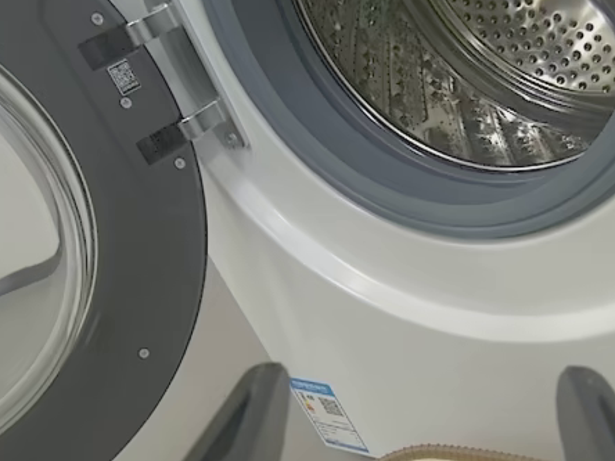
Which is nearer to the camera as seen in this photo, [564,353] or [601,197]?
[601,197]

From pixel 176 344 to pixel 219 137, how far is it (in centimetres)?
16.9

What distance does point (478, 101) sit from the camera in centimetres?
73.3

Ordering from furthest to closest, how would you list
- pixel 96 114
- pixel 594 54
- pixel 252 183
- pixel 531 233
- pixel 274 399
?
1. pixel 594 54
2. pixel 252 183
3. pixel 96 114
4. pixel 531 233
5. pixel 274 399

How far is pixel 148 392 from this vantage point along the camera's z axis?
1.820ft

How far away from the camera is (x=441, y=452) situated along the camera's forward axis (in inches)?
20.72

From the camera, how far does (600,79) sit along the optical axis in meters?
0.707

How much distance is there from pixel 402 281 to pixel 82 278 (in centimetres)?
23.7

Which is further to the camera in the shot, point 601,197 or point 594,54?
point 594,54

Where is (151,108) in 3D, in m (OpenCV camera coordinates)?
(-0.112, -0.087, 0.535)

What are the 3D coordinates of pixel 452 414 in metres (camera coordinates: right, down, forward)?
(0.126, 0.162, 0.580)

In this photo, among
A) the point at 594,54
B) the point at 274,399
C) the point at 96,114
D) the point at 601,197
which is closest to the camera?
the point at 274,399

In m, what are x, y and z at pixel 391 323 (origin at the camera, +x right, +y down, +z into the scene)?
(0.068, 0.076, 0.557)

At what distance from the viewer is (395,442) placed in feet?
2.179

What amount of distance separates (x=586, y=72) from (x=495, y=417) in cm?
38.6

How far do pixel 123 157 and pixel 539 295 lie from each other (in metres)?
0.313

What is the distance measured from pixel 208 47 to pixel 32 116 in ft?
0.440

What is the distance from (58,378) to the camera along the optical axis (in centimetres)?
51.1

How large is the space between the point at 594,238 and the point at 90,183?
1.122 feet

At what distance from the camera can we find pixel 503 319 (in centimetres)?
49.5

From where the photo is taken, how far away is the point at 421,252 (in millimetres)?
519

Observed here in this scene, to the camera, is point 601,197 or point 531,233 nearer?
point 601,197

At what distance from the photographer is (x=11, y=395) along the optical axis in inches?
19.67
